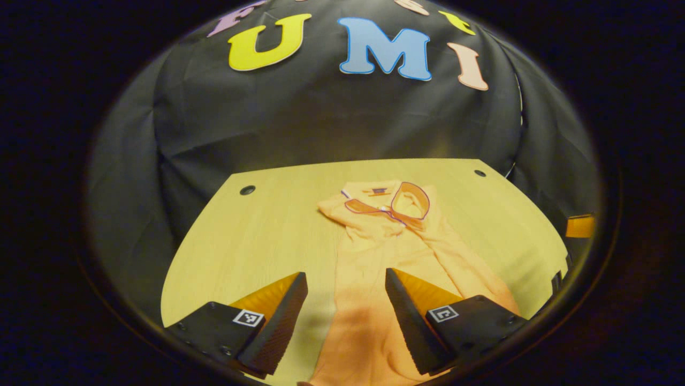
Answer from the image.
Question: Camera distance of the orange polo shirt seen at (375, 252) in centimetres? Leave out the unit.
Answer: 27.4

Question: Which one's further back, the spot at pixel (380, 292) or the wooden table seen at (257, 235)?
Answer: wooden table seen at (257, 235)

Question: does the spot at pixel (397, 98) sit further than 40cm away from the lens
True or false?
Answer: true

